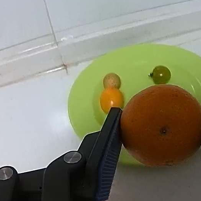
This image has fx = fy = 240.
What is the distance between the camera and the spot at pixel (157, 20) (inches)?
Roughly 15.4 inches.
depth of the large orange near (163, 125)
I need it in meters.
Roughly 0.095 meters.
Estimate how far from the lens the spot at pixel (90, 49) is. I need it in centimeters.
Roughly 40.4 centimeters.
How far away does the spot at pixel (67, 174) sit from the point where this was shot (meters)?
Roughly 0.077 meters.
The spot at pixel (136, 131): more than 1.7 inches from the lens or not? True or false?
True.
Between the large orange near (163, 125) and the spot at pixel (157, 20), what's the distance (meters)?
Roughly 0.341 meters.
